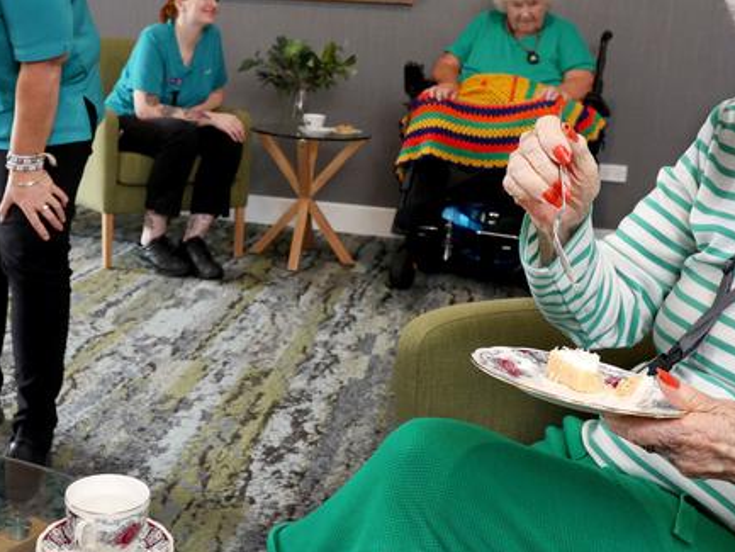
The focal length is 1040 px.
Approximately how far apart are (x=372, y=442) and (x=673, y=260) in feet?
4.35

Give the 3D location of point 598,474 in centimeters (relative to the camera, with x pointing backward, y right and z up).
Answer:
(-110, 23, -20)

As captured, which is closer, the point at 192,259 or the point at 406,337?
the point at 406,337

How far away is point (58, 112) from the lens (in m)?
1.97

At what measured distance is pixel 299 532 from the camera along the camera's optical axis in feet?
3.64

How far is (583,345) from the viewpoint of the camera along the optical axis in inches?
50.4

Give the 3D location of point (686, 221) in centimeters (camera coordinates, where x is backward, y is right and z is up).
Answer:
(-128, 38, 7)

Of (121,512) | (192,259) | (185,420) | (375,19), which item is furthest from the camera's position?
(375,19)

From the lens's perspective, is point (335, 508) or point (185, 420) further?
point (185, 420)

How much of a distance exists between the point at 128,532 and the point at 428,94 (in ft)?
10.5

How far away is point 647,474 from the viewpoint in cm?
115

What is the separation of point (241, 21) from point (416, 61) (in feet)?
2.88

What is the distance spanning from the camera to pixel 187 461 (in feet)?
7.53

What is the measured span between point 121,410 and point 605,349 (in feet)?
5.06

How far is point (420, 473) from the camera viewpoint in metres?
1.03

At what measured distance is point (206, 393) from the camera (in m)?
2.74

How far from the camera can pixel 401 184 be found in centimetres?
494

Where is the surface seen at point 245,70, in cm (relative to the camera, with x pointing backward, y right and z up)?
(-485, -58, 97)

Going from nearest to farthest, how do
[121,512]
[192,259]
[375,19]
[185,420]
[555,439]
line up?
[121,512] < [555,439] < [185,420] < [192,259] < [375,19]

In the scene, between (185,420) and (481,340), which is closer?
(481,340)

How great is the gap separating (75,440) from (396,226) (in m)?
2.06

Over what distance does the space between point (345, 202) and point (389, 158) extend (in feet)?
1.01

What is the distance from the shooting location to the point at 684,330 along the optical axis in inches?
48.5
